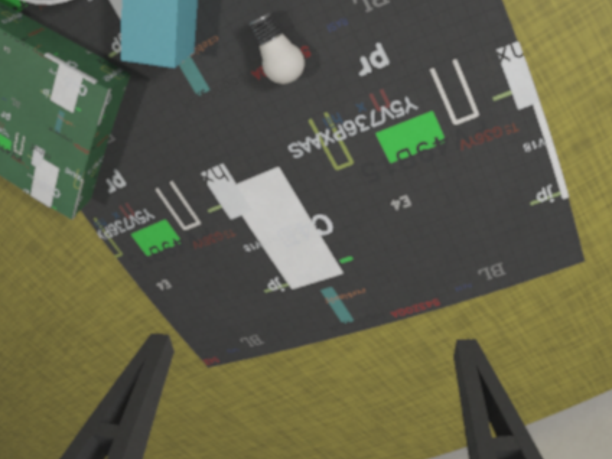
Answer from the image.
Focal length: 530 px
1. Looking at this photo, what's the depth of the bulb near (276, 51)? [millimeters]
326 millimeters
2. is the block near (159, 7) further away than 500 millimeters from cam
no
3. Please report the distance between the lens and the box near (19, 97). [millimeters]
364 millimeters
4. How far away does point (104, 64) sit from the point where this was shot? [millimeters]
368 millimeters
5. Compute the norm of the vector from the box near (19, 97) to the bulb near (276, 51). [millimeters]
212 millimeters
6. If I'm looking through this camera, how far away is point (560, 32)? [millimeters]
305 millimeters
